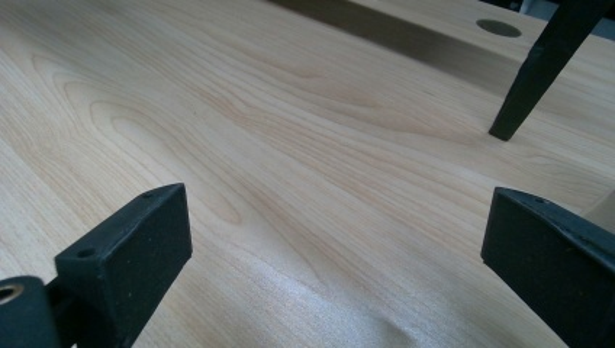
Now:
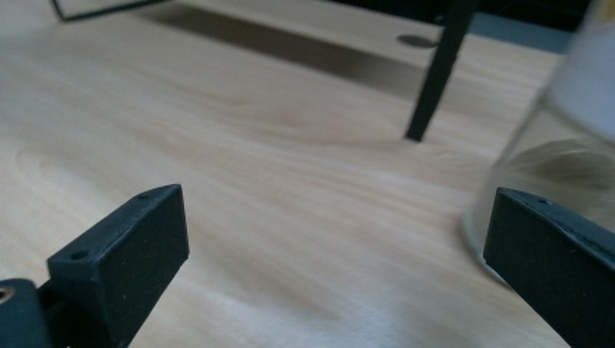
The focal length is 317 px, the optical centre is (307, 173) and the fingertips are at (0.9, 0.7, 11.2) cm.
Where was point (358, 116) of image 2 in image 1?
[437, 104]
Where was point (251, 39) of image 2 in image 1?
[321, 9]
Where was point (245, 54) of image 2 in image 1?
[315, 24]
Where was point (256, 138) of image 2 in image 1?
[324, 117]
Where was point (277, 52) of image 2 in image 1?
[348, 26]
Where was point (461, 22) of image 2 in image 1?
[583, 21]
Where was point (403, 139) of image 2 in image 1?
[489, 136]
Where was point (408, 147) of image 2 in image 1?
[494, 145]
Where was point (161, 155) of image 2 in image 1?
[228, 123]
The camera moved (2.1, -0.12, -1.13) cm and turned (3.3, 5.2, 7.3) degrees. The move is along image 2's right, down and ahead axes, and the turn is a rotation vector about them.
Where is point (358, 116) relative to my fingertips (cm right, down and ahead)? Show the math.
Match in image 1: (437, 104)
Lens distortion: small
Without the rotation = (437, 104) rotated by (-3.3, -5.2, -7.3) degrees = (395, 111)
Disparity in x = 395 - 358 = 37 px
Pixels from centre = 395 - 307 = 88 px
Depth = (focal length * move right - pixels from centre * move ahead) / disparity = (317 * 2.1 - 88 * (-1.13)) / 37 = (665.7 - (-99.44)) / 37 = 765.14 / 37 = 20.7 cm
Right of the camera = (x - centre x) * depth / focal length = (358 - 307) * 20.7 / 317 = 3.3 cm
Down from the camera = (y - centre y) * depth / focal length = (116 - 173) * 20.7 / 317 = -3.7 cm
From the fingertips = (right, down, depth) - fingertips = (3.3, -3.7, 20.7) - (0.9, 0.7, 11.2) = (2.4, -4.4, 9.5) cm
Between the fingers? no
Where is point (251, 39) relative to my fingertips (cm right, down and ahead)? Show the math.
Match in image 1: (321, 9)
Lens distortion: small
Without the rotation = (321, 9) rotated by (-3.3, -5.2, -7.3) degrees = (273, 32)
Disparity in x = 273 - 251 = 22 px
Pixels from centre = 273 - 307 = -34 px
Depth = (focal length * move right - pixels from centre * move ahead) / disparity = (317 * 2.1 - (-34) * (-1.13)) / 22 = (665.7 - 38.42) / 22 = 627.28 / 22 = 28.5 cm
Right of the camera = (x - centre x) * depth / focal length = (251 - 307) * 28.5 / 317 = -5.0 cm
Down from the camera = (y - centre y) * depth / focal length = (39 - 173) * 28.5 / 317 = -12.0 cm
From the fingertips = (right, down, depth) - fingertips = (-5.0, -12.0, 28.5) - (0.9, 0.7, 11.2) = (-5.9, -12.7, 17.3) cm
Between the fingers? no
